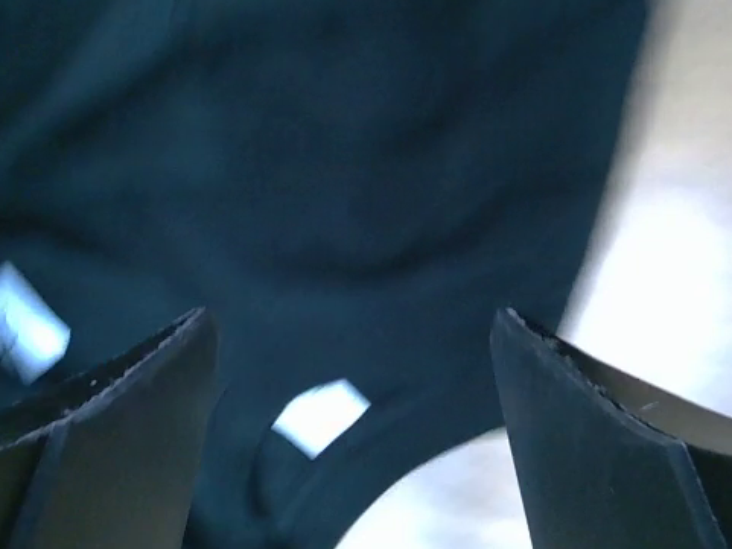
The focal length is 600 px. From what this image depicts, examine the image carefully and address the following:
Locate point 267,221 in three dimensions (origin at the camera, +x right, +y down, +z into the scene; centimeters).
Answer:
(-4.4, -2.6, 27.3)

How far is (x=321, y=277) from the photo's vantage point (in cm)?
27.1

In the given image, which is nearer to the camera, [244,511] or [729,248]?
[729,248]

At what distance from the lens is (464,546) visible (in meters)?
0.283

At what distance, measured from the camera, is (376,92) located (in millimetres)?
246

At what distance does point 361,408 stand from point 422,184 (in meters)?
0.106

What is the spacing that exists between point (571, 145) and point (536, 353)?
0.142 metres

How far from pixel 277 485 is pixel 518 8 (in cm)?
23.9

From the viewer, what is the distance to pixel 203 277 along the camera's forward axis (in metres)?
0.289

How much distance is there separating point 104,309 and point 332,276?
125 millimetres

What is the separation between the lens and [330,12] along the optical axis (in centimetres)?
24.5

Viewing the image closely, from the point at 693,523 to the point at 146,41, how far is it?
0.279 metres

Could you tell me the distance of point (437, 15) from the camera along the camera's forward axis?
233mm

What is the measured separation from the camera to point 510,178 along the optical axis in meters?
0.238

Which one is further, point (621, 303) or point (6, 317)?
point (6, 317)

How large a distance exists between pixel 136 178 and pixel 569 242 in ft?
0.653

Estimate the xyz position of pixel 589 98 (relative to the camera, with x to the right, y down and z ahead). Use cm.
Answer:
(8.4, -6.6, 22.4)

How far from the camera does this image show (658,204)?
8.92 inches

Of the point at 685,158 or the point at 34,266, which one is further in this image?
the point at 34,266

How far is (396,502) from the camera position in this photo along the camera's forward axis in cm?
28.7

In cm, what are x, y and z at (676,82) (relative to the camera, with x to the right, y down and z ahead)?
(11.2, -6.9, 21.6)
